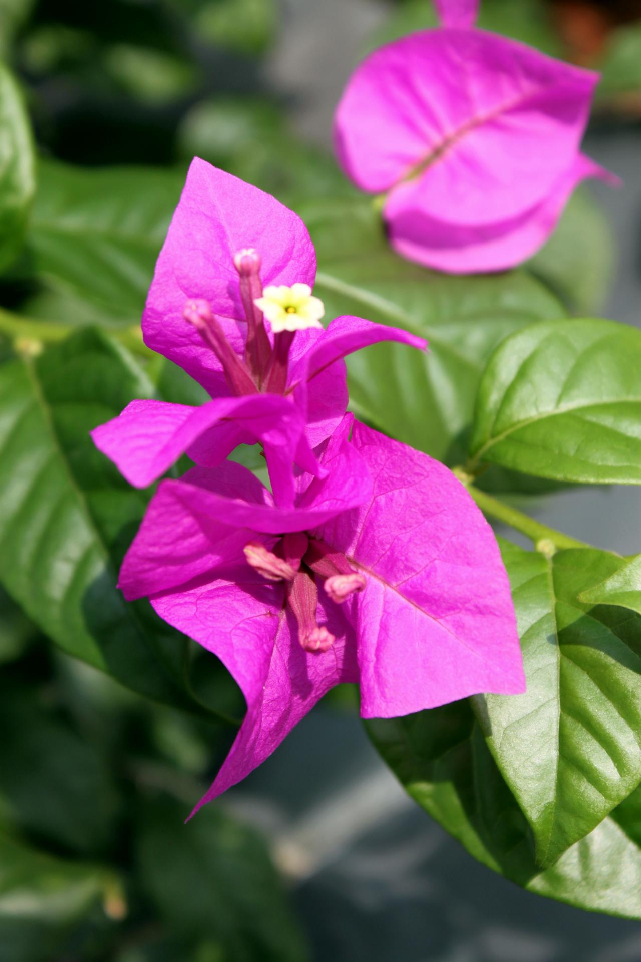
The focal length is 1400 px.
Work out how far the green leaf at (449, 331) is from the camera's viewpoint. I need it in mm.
About 227 mm
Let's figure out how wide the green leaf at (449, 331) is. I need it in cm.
About 4.1 cm
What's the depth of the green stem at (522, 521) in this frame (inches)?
About 7.0 in
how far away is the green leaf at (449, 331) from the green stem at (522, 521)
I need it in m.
About 0.058 m
